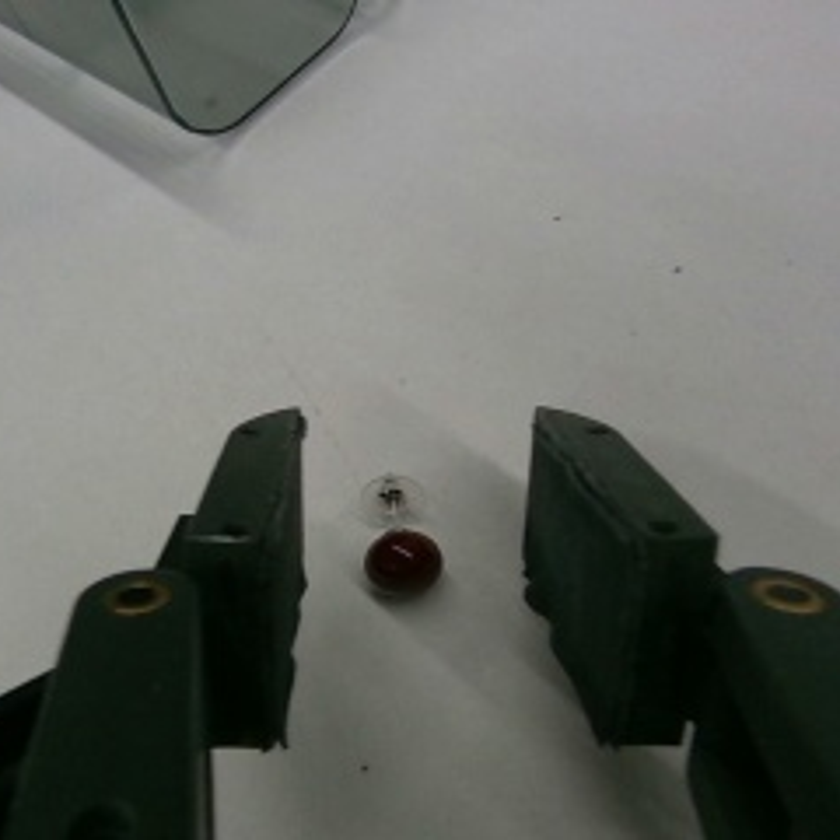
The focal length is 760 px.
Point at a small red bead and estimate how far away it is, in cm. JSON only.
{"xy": [400, 561], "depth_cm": 11.0}
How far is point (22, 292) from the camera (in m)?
0.17
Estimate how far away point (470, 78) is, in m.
0.17
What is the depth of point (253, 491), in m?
0.08
